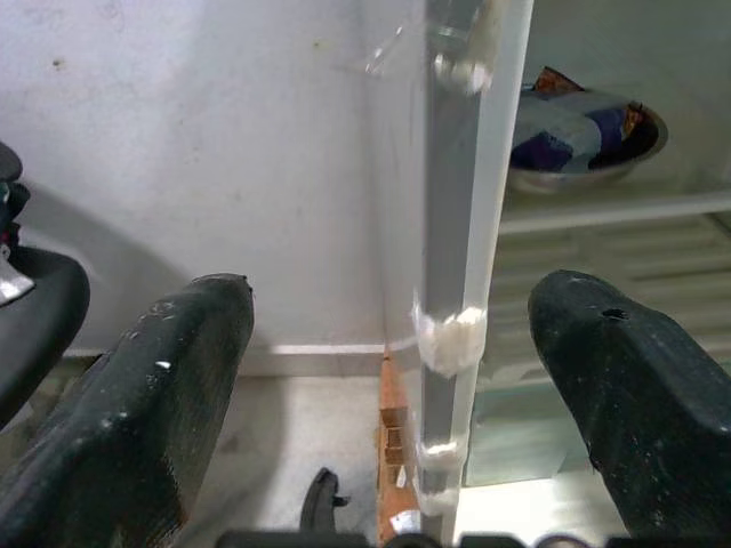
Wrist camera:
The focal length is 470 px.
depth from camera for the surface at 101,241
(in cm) It's about 80.1 cm away.
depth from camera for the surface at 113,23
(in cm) It's about 56.6 cm away.
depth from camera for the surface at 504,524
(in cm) It's about 55.3 cm away.
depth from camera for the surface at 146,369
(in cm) It's about 6.1 cm away.
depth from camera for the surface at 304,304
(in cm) It's about 88.5 cm away.
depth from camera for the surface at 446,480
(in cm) It's about 34.8 cm away.
